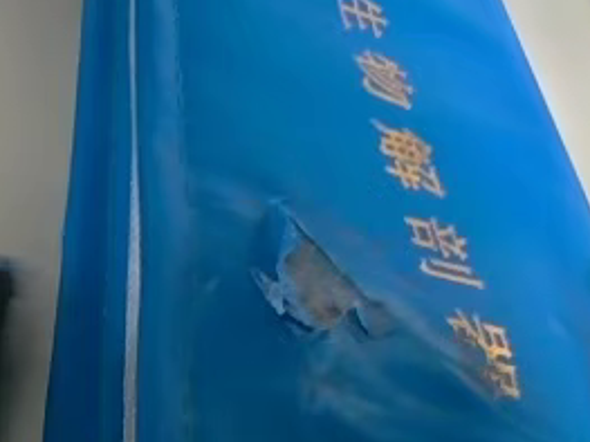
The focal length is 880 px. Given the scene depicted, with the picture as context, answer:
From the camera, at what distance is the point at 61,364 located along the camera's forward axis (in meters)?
0.094

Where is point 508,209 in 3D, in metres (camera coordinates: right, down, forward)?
(0.031, -0.002, 0.131)

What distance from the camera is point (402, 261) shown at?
4.47 inches

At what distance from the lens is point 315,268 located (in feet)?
0.342

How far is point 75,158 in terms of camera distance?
4.36 inches

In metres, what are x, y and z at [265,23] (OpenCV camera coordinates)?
(-0.005, -0.029, 0.131)

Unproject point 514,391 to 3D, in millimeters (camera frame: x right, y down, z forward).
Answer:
(25, 20, 105)

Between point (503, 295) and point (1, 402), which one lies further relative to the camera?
point (503, 295)

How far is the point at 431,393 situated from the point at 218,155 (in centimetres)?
3.7

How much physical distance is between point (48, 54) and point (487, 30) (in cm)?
8.6

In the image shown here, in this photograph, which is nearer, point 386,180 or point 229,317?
point 229,317

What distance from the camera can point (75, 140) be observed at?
11.3 cm

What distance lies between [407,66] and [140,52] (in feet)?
0.158

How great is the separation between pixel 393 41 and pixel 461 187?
0.032 metres

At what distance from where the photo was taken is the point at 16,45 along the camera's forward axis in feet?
0.388

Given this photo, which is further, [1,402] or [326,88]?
[326,88]

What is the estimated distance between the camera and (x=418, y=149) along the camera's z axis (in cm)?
13.2

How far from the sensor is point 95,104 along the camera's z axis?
119 millimetres

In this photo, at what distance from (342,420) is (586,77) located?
6.09 inches

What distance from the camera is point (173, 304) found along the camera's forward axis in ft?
0.293
